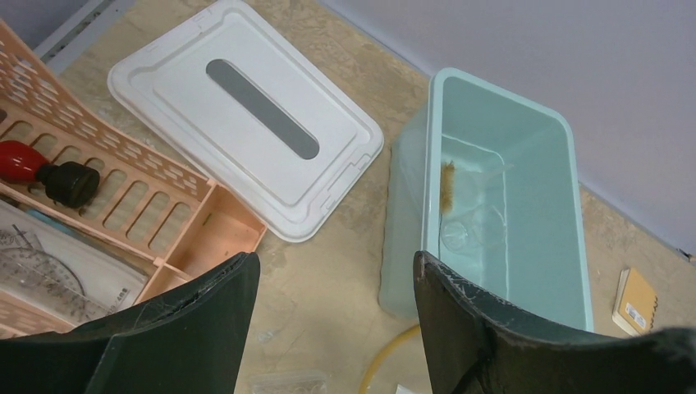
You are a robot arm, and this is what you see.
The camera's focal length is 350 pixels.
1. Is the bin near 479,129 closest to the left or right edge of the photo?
right
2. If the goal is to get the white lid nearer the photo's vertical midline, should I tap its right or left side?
left
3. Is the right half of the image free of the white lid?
yes
